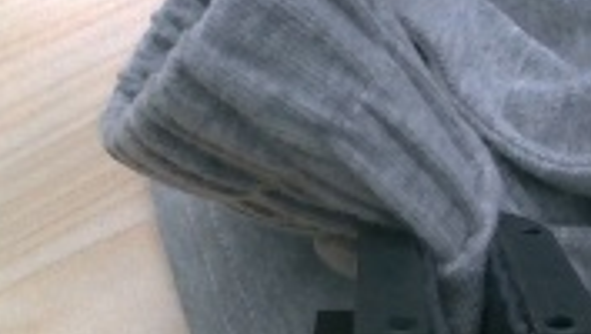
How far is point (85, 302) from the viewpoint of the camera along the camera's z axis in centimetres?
16.0

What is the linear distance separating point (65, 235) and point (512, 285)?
115 mm

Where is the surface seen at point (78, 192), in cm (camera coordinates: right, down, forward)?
(-5.0, 0.6, 17.4)

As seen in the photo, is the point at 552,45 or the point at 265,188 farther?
the point at 552,45

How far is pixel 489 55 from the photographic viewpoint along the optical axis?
0.129m

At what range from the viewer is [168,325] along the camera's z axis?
0.513 ft

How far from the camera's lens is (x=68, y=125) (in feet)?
0.605

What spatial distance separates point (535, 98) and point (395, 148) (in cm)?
3.6

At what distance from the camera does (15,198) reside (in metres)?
0.173

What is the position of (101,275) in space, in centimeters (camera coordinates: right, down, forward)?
(-4.2, 2.4, 16.3)

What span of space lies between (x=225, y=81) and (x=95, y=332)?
8.8cm

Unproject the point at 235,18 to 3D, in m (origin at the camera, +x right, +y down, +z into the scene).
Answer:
(-0.007, -0.017, 0.088)

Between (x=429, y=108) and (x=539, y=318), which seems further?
(x=429, y=108)

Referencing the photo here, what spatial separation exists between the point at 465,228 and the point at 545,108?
32 millimetres

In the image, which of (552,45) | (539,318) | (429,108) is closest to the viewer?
(539,318)

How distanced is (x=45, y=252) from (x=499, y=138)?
0.346 ft

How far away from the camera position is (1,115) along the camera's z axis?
18.6 cm

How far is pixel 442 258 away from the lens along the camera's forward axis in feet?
0.310

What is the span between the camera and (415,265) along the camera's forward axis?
0.291 ft

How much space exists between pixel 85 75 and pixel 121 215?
43 mm

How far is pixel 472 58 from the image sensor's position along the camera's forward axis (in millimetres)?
128

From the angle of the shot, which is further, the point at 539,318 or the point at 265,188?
the point at 265,188

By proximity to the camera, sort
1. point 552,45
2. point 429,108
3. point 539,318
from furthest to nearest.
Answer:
1. point 552,45
2. point 429,108
3. point 539,318
